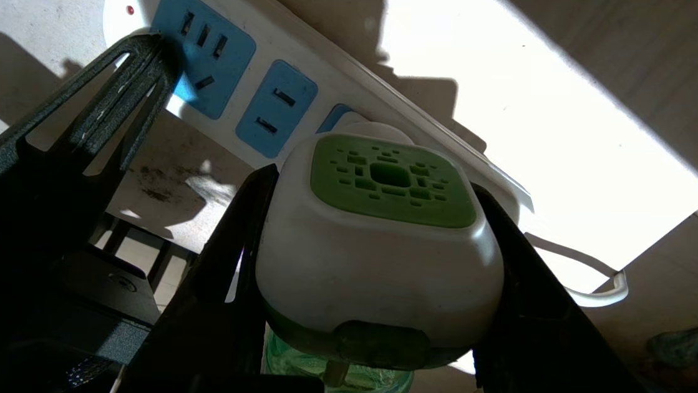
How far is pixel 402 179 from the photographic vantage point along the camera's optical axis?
0.092 metres

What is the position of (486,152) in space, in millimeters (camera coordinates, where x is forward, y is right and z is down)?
(205, 69, -22)

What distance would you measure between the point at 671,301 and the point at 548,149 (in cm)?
156.5

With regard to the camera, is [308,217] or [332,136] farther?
[332,136]

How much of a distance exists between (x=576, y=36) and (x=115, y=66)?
18.6 cm

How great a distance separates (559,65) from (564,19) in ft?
0.064

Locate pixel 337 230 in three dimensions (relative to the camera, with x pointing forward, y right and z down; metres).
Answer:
(0.075, -0.002, 0.006)

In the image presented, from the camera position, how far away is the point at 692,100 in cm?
20.3

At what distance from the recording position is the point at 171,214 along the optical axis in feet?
0.689

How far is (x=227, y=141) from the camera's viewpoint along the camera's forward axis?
0.469 feet

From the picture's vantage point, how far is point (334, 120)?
0.130 m

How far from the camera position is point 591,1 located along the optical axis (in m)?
0.174

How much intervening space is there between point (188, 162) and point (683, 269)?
5.268 ft

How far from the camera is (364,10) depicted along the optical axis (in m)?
0.164

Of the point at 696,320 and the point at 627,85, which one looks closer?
the point at 627,85

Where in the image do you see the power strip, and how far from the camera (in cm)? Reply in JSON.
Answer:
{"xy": [307, 44], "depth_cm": 12.3}

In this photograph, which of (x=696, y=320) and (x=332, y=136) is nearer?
(x=332, y=136)

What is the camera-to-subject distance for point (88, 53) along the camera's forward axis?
16.7cm
